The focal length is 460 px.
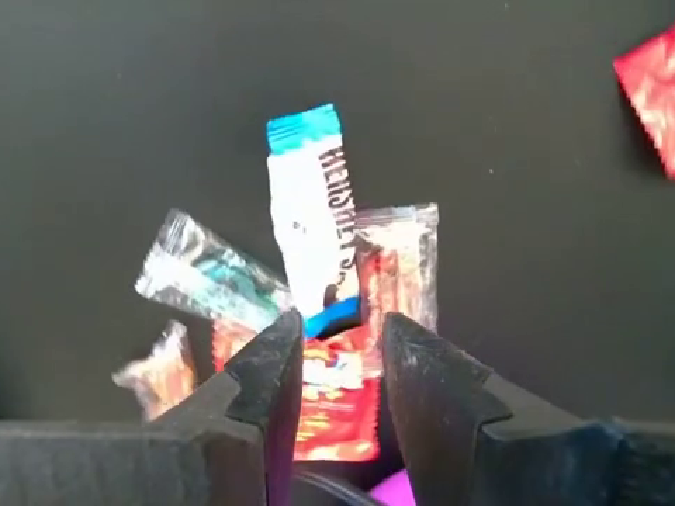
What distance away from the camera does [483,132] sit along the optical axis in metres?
0.197

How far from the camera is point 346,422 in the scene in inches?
9.00

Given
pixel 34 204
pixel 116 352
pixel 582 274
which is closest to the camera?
pixel 34 204

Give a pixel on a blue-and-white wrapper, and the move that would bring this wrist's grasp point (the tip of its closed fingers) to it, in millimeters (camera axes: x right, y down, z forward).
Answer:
(310, 198), offset (-14, -42, 73)

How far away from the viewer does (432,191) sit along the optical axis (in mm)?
203

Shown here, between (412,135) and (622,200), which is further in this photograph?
(622,200)

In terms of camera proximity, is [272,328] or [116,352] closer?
[272,328]

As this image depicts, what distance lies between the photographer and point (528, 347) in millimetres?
239

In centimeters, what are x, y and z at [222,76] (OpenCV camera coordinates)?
(-4.4, -6.8, 17.2)

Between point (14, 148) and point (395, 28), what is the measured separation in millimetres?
154

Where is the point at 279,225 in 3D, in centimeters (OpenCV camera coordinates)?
(-2.5, -1.1, 19.0)

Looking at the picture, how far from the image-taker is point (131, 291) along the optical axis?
7.60 inches

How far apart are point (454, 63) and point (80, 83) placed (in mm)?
145

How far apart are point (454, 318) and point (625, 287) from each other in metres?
0.088

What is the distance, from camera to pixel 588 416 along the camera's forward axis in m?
0.262

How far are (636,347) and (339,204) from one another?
18.3cm

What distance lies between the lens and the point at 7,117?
163 mm

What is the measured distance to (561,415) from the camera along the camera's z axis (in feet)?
0.214
